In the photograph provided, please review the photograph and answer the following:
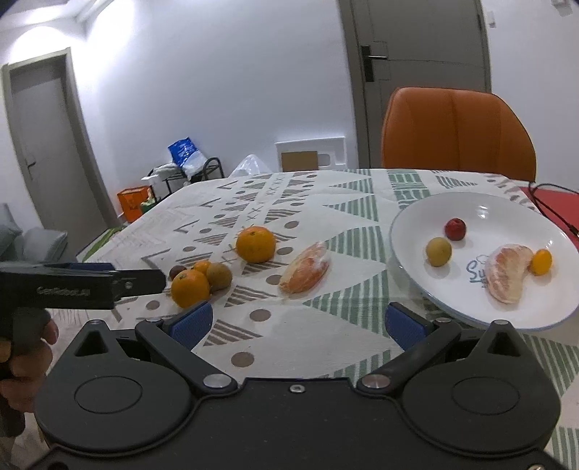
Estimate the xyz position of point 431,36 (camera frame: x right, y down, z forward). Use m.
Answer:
(0.762, -1.155, 1.070)

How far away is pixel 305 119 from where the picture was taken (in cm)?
157.9

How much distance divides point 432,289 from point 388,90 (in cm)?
151.0

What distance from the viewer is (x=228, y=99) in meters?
1.62

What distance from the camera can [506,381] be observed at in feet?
0.15

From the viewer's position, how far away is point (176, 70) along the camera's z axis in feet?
5.10

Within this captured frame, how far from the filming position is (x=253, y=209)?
393mm

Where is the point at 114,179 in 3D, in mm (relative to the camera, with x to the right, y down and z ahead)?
(-1862, -603, 2251)

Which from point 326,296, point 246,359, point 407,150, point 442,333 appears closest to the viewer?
point 442,333

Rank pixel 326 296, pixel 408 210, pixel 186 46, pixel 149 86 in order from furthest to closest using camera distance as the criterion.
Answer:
pixel 149 86
pixel 186 46
pixel 408 210
pixel 326 296

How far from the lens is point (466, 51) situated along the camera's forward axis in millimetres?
1043

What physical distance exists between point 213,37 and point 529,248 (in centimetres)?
196.8

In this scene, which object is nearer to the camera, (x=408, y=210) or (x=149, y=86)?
(x=408, y=210)

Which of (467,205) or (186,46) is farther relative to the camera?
(186,46)

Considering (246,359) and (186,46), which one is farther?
(186,46)

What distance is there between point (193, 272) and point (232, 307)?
1.95 inches

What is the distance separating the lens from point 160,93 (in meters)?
1.68

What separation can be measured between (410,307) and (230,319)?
0.502 ft

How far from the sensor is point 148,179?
5.960 feet

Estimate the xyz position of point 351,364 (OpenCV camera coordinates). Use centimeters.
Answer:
(3.7, 8.7, 17.0)

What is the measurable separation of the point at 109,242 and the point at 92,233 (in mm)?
2436

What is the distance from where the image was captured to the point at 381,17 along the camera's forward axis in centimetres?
109.5

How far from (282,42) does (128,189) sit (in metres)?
1.89
